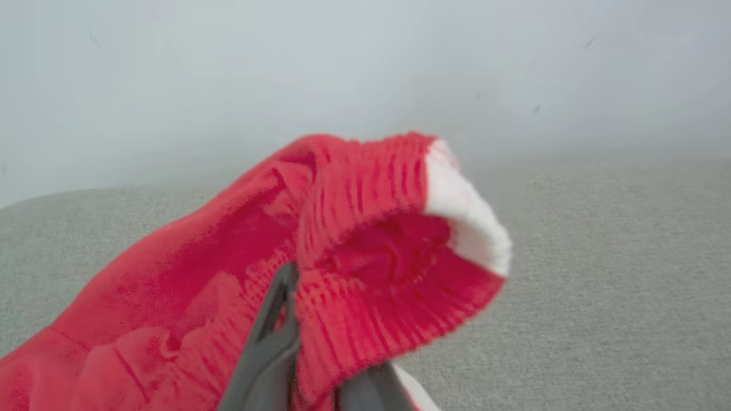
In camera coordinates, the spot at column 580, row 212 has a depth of 30.2 centimetres.
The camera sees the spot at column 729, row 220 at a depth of 31.1 centimetres.
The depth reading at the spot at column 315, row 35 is 42.8 centimetres.
